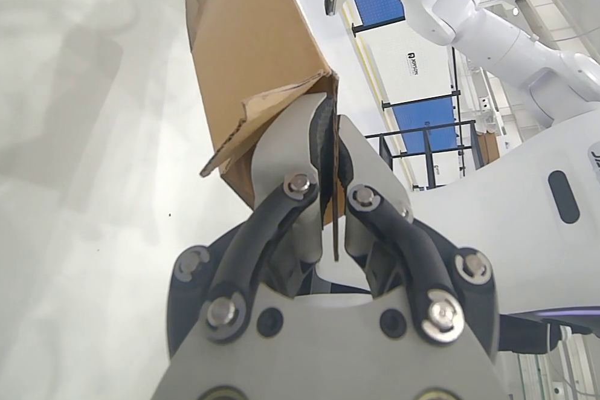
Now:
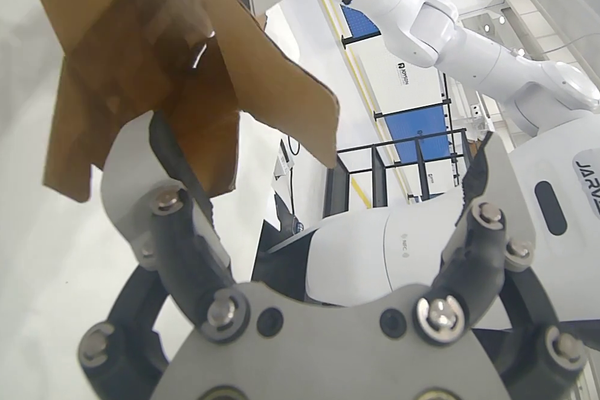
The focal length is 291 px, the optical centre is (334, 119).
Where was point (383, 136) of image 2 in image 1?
[390, 125]
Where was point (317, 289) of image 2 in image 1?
[326, 270]
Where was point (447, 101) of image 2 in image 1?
[456, 92]
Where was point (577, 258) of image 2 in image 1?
[588, 246]
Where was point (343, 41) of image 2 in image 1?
[353, 30]
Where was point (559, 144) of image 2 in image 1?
[575, 134]
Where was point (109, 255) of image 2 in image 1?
[136, 226]
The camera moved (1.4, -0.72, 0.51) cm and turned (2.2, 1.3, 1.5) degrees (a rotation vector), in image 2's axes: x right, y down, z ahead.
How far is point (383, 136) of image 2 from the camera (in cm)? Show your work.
Match in image 1: (390, 125)
Lens distortion: small
Without the rotation = (390, 125) rotated by (-2.2, -1.3, -1.5) degrees = (384, 135)
Disparity in x = 384 - 383 = 1 px, too small to triangulate
Depth ≈ 411.7 cm
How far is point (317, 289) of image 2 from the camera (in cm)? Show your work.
Match in image 1: (326, 270)
Lens distortion: small
Without the rotation = (326, 270) rotated by (-2.2, -1.3, -1.5) degrees = (323, 285)
Disparity in x = 323 - 317 = 6 px, too small to triangulate
Depth ≈ 56.4 cm
